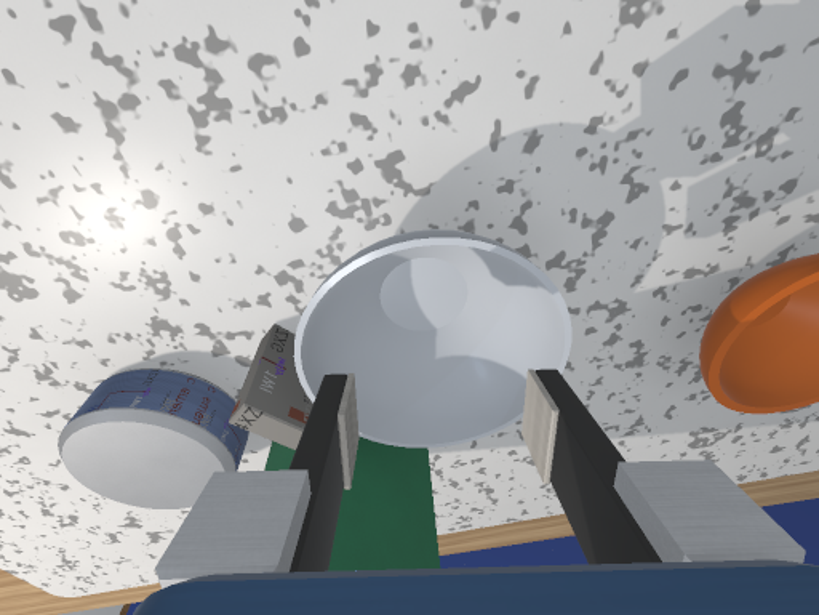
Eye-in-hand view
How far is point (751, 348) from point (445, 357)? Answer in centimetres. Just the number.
16.7
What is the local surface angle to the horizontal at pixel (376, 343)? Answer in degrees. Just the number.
48
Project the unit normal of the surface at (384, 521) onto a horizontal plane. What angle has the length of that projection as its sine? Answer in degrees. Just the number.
90
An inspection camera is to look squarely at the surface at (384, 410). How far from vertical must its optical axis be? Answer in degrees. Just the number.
67
